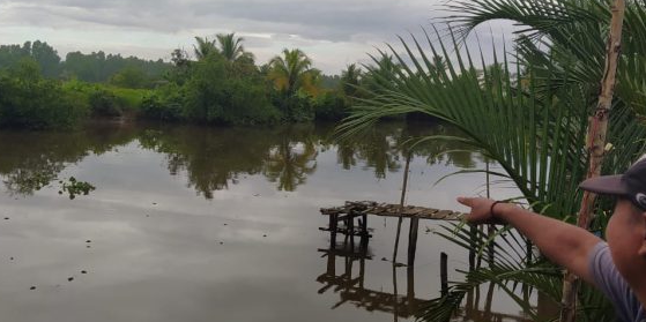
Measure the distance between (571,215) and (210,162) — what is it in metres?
22.1

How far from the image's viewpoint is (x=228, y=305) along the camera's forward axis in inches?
345

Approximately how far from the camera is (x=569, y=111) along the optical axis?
2.26m

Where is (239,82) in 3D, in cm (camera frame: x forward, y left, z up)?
(3761, 546, 517)

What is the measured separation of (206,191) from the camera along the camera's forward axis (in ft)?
57.6

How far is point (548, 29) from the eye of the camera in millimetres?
3303

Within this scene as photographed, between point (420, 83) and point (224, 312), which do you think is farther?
point (224, 312)

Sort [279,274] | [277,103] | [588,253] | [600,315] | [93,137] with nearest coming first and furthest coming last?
[588,253] < [600,315] < [279,274] < [93,137] < [277,103]

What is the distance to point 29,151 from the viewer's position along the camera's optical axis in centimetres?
2353

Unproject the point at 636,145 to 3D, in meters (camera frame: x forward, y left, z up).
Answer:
(2.52, -1.41, 0.07)

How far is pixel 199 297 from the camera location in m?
9.03

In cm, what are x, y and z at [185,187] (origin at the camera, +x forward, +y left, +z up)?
(1791, 426, -82)

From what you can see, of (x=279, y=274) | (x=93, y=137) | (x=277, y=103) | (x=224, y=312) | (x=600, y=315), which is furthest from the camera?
(x=277, y=103)

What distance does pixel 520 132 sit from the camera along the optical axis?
2.24 metres

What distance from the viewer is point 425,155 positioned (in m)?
29.7

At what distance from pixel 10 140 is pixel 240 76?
17102 millimetres

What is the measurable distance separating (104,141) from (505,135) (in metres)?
29.1

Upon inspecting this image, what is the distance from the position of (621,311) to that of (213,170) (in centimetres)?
2078

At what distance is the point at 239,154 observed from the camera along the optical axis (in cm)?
2637

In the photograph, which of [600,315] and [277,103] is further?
[277,103]

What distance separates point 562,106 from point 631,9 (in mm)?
682

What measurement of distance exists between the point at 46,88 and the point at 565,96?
103 ft

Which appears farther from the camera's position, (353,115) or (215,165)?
(215,165)
